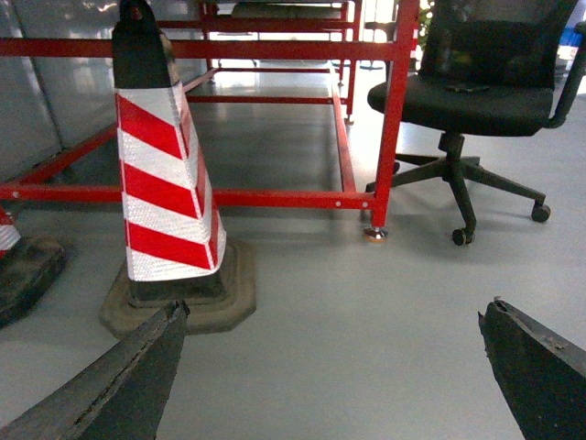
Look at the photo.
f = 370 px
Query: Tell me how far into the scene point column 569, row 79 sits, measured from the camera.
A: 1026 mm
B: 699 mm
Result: A
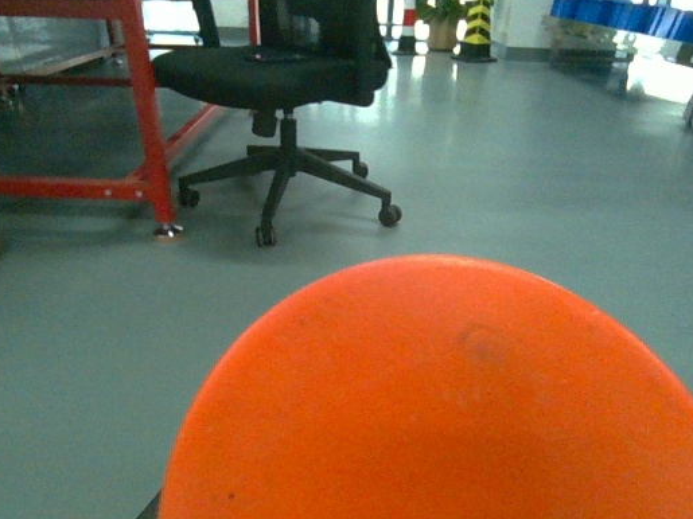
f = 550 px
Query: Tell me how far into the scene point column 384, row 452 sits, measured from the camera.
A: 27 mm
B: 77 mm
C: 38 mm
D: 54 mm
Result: B
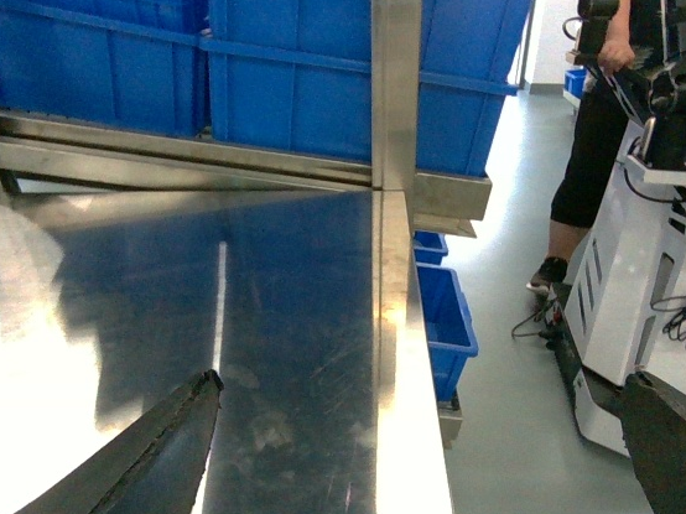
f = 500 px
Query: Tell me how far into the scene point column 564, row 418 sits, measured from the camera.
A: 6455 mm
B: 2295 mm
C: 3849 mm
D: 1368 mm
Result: D
